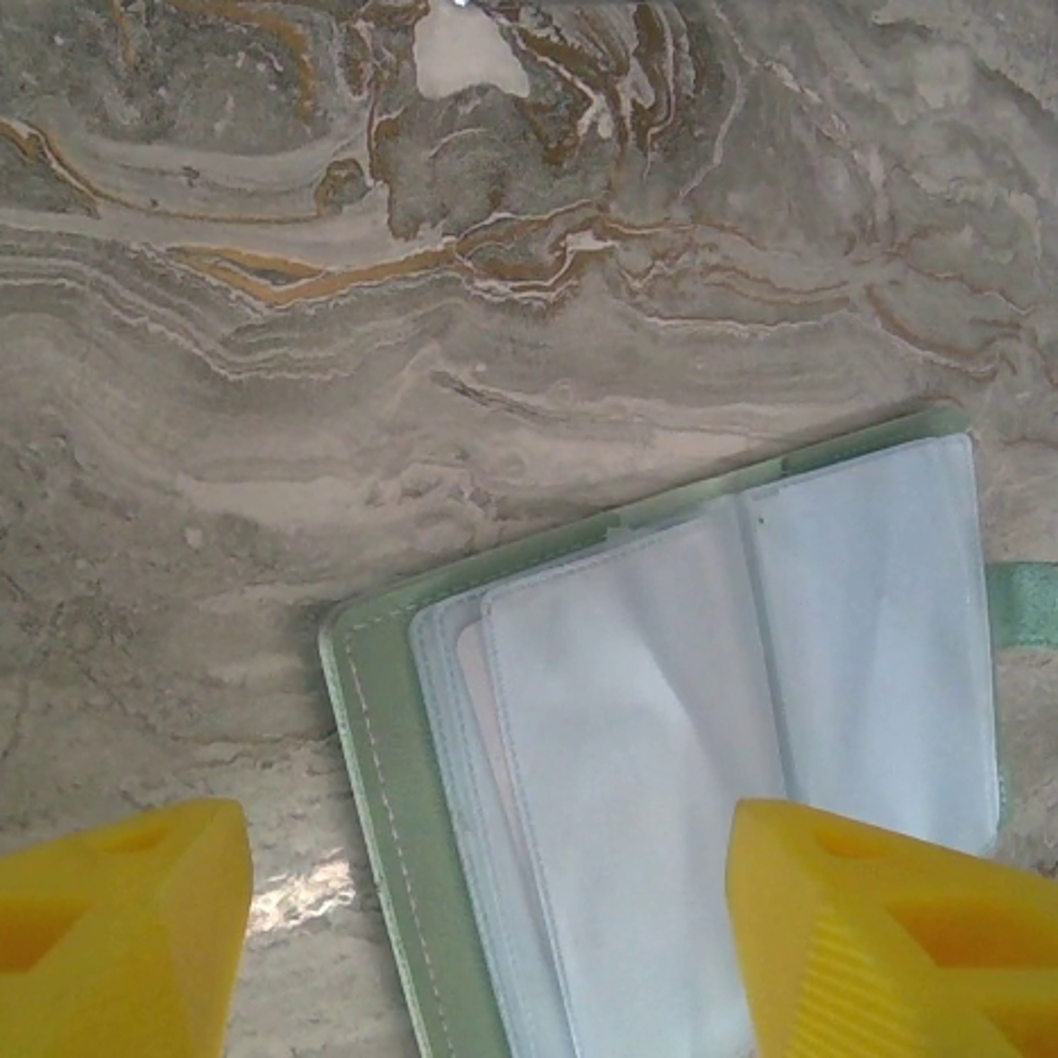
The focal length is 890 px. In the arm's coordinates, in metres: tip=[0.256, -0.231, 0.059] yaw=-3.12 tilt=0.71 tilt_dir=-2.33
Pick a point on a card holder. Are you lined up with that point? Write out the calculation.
Card holder: at (644, 694)
Spot straight below the gripper: (327, 759)
Offset right in the image ≈ 0.059 m
Offset up in the image ≈ 0.005 m
Image right, in the arm's axes = (cos(yaw), sin(yaw)) = (cos(-3.12), sin(-3.12)) = (-1.000, -0.022)
Image up, in the arm's axes = (-sin(yaw), cos(yaw)) = (0.022, -1.000)
Move = offset right × image right + offset up × image up = 0.059 × (-1.000, -0.022) + 0.005 × (0.022, -1.000) = (-0.059, -0.006) m
Target = tip + move = (0.256, -0.231) + (-0.059, -0.006) = (0.197, -0.237) m
Distance to move = √((-0.059)² + (-0.006)²) = 0.059 m
Lined up (within 0.02 m)? 0.059 ≥ 0.02, so no
